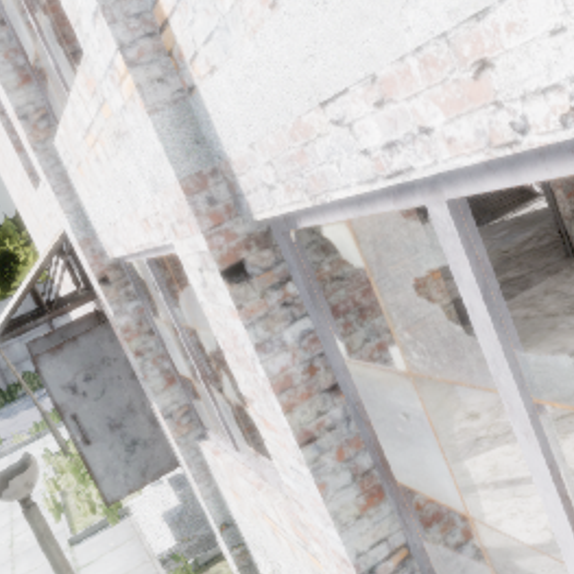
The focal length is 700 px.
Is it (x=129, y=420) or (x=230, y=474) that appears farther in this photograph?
(x=129, y=420)

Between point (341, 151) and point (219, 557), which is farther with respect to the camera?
point (219, 557)

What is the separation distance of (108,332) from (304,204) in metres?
6.69

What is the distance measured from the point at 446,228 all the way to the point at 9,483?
2.84m

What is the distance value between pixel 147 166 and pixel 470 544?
2586 mm

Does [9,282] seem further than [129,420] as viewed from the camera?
Yes

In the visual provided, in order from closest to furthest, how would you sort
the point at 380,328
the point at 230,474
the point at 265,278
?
1. the point at 265,278
2. the point at 380,328
3. the point at 230,474

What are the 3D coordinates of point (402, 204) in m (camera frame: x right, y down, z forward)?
(0.36, -0.26, 2.24)

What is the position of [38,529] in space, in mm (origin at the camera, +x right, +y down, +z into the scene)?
(-1428, 1387, 3863)

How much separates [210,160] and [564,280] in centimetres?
805

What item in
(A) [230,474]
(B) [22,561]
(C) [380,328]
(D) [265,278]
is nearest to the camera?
(D) [265,278]

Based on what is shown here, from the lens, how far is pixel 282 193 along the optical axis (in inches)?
106

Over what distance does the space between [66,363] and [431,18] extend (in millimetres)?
7789

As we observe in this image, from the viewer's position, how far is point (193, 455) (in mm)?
7741

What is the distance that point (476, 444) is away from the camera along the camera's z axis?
21.5 ft

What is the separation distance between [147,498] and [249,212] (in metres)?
8.91

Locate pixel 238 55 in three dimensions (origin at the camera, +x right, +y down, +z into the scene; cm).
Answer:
(-18, -82, 250)

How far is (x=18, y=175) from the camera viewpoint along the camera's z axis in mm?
12055

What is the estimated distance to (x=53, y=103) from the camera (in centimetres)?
708

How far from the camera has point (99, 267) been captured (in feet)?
24.1

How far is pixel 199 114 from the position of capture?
10.1ft

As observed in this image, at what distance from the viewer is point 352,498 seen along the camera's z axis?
345cm

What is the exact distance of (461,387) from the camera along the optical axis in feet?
26.0
